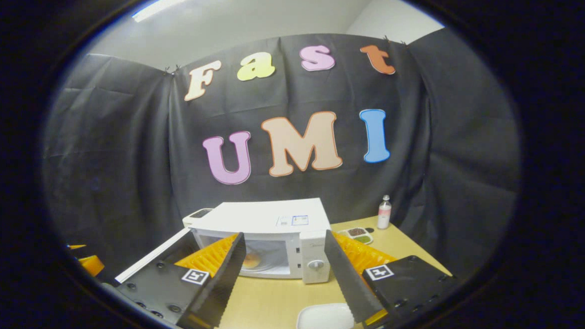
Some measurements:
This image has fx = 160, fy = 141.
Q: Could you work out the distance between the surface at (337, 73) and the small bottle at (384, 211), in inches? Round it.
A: 33 in
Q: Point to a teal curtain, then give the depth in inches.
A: Not found
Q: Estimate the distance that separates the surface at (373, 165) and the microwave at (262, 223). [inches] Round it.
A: 26 in
